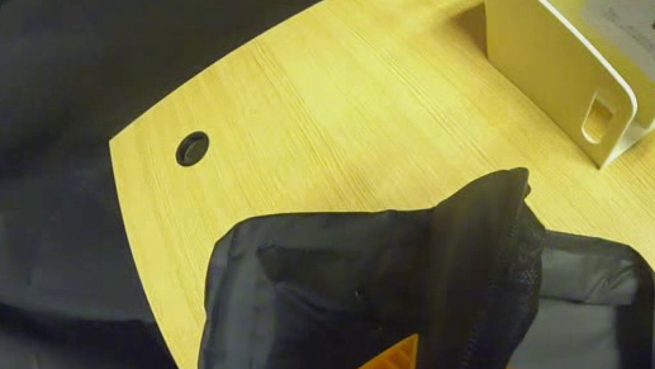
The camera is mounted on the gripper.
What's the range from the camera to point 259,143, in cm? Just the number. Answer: 54.1
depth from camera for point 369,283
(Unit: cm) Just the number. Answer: 35.0
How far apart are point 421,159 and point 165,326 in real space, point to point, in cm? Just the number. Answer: 41.1
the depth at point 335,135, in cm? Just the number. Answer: 50.4
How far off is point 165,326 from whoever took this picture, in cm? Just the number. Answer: 48.3
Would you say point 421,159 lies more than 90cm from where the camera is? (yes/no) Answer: No
